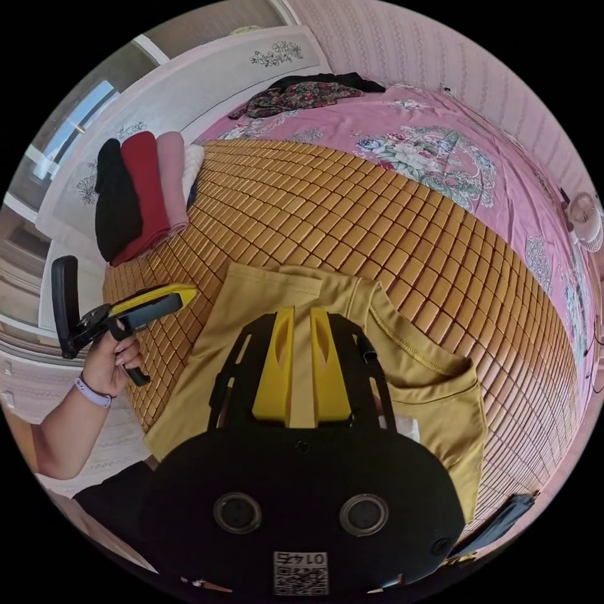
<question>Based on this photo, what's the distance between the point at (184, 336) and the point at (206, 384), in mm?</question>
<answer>98</answer>
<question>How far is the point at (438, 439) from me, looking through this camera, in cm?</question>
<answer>15.0</answer>
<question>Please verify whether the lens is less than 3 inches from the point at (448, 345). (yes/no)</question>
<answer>No.</answer>
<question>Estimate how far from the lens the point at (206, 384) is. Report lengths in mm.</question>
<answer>243</answer>
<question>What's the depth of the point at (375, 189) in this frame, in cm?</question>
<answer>24.3</answer>
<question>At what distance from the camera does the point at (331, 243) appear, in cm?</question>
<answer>24.0</answer>
